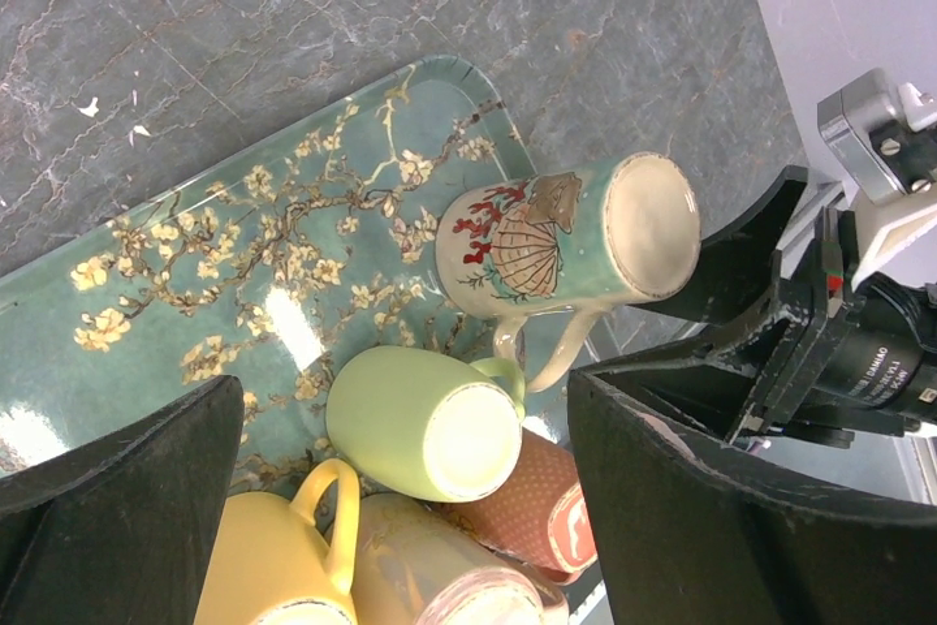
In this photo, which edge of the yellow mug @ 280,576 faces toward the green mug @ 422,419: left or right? Right.
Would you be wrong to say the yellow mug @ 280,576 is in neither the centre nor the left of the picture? Yes.
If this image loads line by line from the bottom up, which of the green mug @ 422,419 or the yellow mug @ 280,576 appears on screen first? The yellow mug.
